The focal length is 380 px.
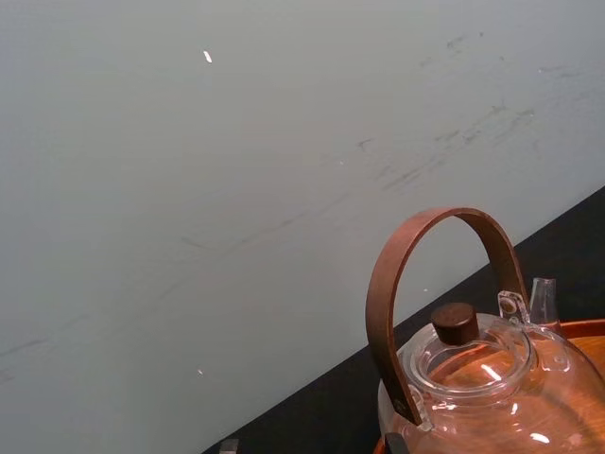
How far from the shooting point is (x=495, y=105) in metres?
0.465

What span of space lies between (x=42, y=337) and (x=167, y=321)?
0.385 feet

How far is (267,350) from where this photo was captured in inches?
16.79

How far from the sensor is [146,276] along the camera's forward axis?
38.0 cm

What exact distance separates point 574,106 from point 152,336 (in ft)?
1.979

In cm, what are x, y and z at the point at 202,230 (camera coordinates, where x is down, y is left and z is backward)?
(0.3, 10.6, -38.7)

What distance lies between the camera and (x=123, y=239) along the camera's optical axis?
37.0 cm

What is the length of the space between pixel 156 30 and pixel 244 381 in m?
0.376

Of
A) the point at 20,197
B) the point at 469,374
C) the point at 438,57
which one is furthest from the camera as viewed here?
the point at 438,57

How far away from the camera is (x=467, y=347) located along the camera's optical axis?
216 millimetres

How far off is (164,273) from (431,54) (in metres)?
0.384

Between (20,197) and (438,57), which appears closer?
(20,197)

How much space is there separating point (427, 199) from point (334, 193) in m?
0.122

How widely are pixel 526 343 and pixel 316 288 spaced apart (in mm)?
246

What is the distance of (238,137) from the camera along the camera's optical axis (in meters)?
0.383

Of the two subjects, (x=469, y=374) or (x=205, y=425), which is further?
(x=205, y=425)

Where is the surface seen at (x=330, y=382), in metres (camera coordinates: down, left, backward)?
(0.176, -0.028, -0.423)

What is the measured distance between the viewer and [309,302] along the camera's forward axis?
0.429 metres

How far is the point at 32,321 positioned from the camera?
36.0 centimetres

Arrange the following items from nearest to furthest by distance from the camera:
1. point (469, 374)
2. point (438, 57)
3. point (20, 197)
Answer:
point (469, 374) → point (20, 197) → point (438, 57)

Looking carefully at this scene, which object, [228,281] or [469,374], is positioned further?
[228,281]

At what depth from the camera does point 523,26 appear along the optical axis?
458mm

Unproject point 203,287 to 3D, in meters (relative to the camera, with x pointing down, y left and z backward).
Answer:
(0.063, 0.108, -0.396)
